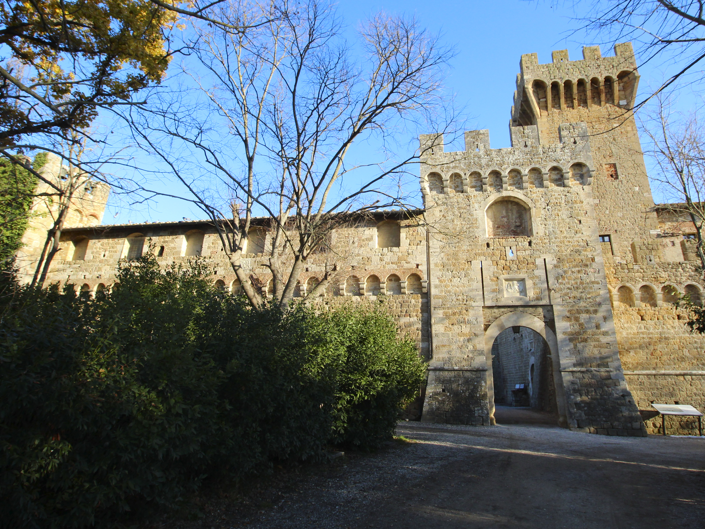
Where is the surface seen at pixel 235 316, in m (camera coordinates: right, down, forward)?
(-1.49, 0.67, 5.36)

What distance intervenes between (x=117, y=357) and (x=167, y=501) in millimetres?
1392

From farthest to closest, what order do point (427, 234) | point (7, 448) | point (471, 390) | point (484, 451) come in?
point (427, 234) > point (471, 390) > point (484, 451) > point (7, 448)

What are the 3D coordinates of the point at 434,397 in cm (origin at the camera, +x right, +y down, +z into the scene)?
(238, 385, 1215)

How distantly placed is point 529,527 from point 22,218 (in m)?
17.9

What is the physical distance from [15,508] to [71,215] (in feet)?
60.4

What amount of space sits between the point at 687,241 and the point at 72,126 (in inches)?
701

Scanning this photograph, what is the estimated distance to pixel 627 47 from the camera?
2008cm

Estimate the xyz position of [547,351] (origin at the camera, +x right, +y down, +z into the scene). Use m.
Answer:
(8.08, 3.62, 17.29)

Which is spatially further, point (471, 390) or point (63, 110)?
point (471, 390)

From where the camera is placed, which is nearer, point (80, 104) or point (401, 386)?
point (80, 104)

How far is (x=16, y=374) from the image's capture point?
3122 millimetres

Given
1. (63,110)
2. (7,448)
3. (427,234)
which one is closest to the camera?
(7,448)

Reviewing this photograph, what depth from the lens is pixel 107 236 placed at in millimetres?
17318

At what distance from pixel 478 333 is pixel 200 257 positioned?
10.1 metres

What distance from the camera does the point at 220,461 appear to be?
4.69 metres

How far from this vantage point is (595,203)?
18.4m

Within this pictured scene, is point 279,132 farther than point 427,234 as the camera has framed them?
No

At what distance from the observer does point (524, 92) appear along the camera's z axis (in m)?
21.0

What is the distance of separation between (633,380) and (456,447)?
8444 mm

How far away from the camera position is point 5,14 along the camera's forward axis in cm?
546

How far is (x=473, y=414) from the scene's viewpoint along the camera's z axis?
38.3 ft

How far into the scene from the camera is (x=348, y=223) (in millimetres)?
14925
